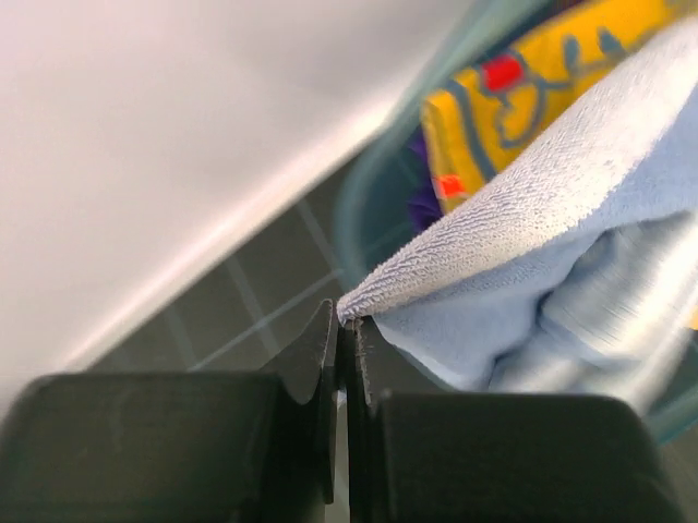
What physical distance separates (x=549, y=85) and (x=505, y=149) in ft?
0.162

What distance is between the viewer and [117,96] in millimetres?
252

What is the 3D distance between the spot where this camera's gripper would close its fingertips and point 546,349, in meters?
0.113

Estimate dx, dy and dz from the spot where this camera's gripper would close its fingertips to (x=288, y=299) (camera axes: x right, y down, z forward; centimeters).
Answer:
(-6.1, 2.1, 28.8)

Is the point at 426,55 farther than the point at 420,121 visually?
Yes

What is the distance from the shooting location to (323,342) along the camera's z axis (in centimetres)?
10.0

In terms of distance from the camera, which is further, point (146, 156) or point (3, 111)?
point (146, 156)

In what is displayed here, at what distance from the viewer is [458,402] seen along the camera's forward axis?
33mm

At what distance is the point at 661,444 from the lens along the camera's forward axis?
296 millimetres

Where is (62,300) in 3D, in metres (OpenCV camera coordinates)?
(-0.293, 0.040, 0.430)

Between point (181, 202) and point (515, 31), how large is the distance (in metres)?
0.297

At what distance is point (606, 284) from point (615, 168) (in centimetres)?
7.4

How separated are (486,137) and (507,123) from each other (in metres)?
0.017

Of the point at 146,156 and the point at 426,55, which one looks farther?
the point at 426,55

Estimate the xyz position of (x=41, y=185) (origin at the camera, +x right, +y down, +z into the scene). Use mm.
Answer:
(-208, -51, 285)

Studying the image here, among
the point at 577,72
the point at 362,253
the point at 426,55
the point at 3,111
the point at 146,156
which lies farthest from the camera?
the point at 362,253

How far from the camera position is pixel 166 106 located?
27.6 centimetres

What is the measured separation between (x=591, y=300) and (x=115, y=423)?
20.8 centimetres

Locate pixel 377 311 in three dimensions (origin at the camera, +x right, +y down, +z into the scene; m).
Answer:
(0.008, 0.014, 0.123)

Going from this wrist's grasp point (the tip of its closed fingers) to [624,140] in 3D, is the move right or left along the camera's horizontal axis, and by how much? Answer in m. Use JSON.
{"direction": "right", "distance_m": 0.094}

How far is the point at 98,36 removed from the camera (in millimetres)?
216

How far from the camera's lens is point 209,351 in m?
0.482

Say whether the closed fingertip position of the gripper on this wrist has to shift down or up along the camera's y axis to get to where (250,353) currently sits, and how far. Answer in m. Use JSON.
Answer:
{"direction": "down", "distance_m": 0.081}

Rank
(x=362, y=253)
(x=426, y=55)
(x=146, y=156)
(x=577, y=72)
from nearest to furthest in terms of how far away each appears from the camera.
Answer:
(x=577, y=72), (x=146, y=156), (x=426, y=55), (x=362, y=253)

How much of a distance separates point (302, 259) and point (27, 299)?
0.260m

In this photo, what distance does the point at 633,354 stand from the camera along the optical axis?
199 mm

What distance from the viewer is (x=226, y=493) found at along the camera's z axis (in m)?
0.029
